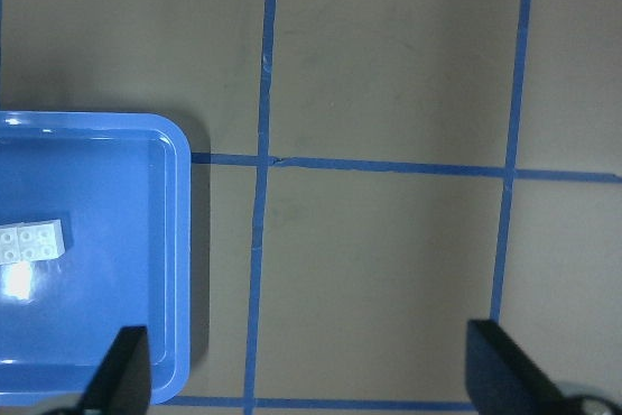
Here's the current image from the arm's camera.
The side-to-side move that centers the gripper on the white block at (22,241) is 227 millimeters to the left.
Judging by eye, the white block at (22,241) is 461 millimeters from the camera.
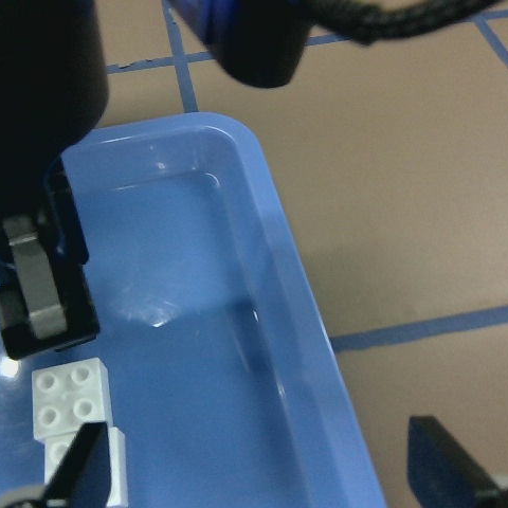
The side-to-side move that centers the gripper on the white block at (70,392) is 85 millimeters to the left.
Judging by eye, the white block at (70,392) is 243 millimeters from the camera.
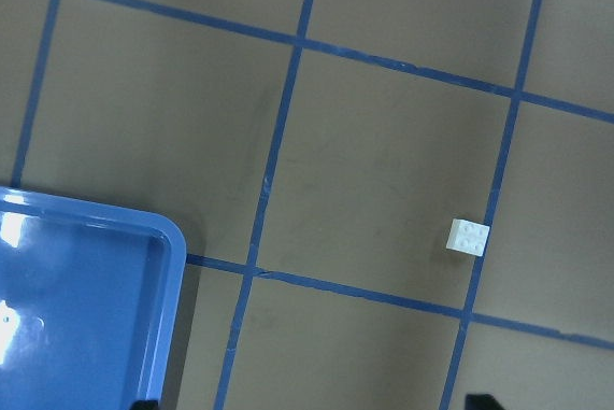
The side-to-side move that centers the gripper on the white block at (467,236) is 189 millimeters to the right.
Judging by eye, the white block at (467,236) is 519 millimeters from the camera.
